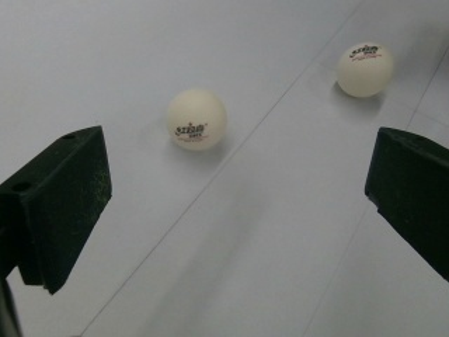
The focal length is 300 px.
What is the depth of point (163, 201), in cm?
18.8
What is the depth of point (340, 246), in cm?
18.0
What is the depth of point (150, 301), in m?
0.158
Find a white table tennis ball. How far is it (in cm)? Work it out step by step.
Location: (197, 115)
Endpoints: (197, 89), (197, 149)
Apparent size = 149 − 89 = 60 px
Physical size ≈ 3.7 cm
Depth = focal length × physical size ÷ apparent size = 300 × 3.7 ÷ 60 = 18.5 cm
